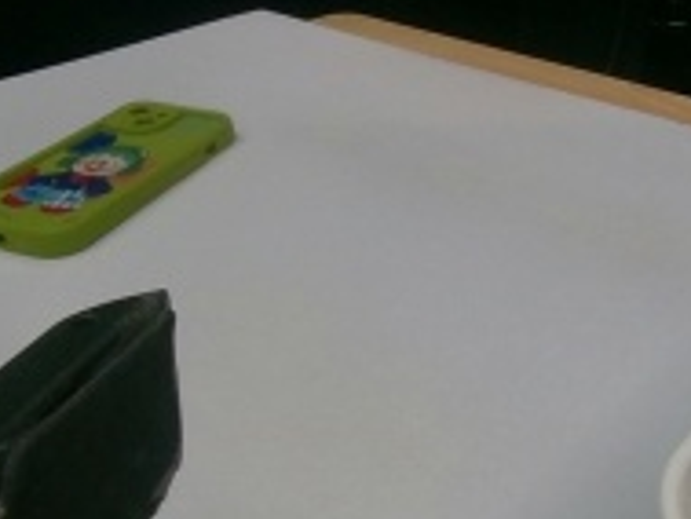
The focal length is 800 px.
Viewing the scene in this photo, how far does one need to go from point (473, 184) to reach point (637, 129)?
122mm

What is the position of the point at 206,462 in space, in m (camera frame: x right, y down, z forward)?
(-0.044, 0.065, 0.258)

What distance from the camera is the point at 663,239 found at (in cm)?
35.2

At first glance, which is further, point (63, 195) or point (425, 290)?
point (63, 195)

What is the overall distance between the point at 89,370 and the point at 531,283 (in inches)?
10.72

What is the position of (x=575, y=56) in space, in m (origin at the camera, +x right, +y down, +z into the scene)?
(0.480, -0.421, 1.621)

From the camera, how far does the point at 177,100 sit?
1.752 ft

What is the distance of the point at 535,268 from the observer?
13.32 inches

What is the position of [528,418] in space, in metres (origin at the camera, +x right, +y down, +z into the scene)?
(0.062, 0.054, 0.261)

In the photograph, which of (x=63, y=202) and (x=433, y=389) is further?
(x=63, y=202)

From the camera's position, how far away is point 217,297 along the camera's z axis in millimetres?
337

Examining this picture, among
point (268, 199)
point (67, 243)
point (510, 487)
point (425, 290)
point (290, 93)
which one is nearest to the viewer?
point (510, 487)

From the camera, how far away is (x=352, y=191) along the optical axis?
41.1cm

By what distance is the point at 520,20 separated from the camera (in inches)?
64.80

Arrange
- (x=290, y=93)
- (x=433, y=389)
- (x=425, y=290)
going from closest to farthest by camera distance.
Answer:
(x=433, y=389) → (x=425, y=290) → (x=290, y=93)

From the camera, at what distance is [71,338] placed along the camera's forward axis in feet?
0.271

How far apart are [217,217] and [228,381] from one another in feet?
0.411

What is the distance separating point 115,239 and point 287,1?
1.258 meters

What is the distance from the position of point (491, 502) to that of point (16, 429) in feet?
0.623

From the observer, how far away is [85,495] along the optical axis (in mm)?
73

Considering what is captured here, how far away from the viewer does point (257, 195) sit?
0.414 m

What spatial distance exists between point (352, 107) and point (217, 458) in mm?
300
